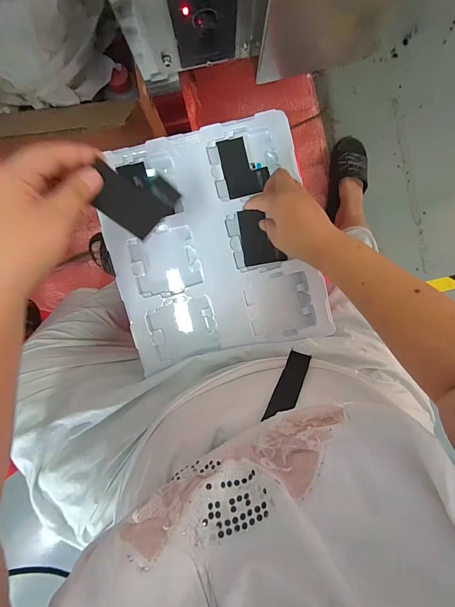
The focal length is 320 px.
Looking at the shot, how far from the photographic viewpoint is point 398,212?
94.6 centimetres

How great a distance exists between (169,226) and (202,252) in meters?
0.055

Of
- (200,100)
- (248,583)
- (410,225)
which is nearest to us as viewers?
(248,583)

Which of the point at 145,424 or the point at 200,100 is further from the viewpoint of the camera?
the point at 200,100

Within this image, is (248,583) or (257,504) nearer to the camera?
(248,583)

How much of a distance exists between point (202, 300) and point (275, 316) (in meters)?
0.109

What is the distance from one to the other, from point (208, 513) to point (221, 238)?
0.328 m

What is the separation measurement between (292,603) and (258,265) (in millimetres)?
362

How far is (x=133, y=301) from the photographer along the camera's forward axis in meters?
0.447

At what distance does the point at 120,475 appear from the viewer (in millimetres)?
391

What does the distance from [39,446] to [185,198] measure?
36.0 centimetres

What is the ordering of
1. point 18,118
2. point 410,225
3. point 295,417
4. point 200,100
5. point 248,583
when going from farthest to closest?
point 410,225
point 200,100
point 18,118
point 295,417
point 248,583

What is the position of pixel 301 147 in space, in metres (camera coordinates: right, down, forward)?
(0.217, -0.452, 0.901)

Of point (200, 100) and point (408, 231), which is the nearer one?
point (200, 100)

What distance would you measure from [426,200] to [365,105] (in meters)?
0.338

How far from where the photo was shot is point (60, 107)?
601mm

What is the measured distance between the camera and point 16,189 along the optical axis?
22.5cm

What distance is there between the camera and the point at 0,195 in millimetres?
218

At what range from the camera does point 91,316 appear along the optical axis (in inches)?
21.57

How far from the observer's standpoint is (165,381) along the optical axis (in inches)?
16.78

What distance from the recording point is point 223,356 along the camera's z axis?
0.434 metres

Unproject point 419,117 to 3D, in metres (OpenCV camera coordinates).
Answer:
(0.573, -0.556, 0.912)

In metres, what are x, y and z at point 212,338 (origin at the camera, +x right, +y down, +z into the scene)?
(-0.021, 0.049, 0.460)
